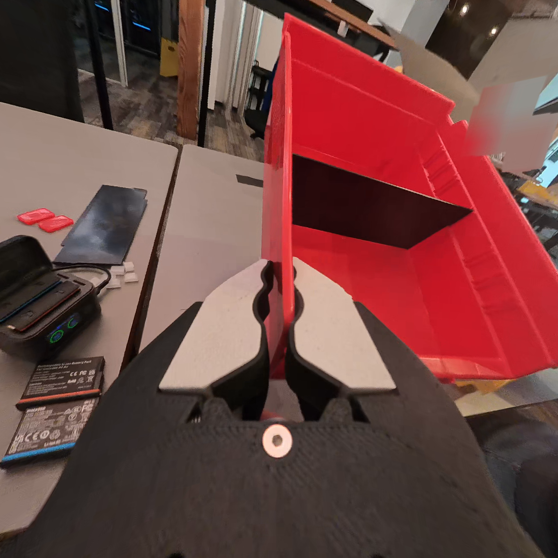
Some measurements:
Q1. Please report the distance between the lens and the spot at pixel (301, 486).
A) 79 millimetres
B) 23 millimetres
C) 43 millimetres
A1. C

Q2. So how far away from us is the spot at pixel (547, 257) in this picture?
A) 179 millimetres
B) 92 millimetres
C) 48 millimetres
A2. A

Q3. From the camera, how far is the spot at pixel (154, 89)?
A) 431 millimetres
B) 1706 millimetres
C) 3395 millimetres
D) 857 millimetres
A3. C

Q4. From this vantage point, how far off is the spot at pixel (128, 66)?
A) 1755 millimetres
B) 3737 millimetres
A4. B

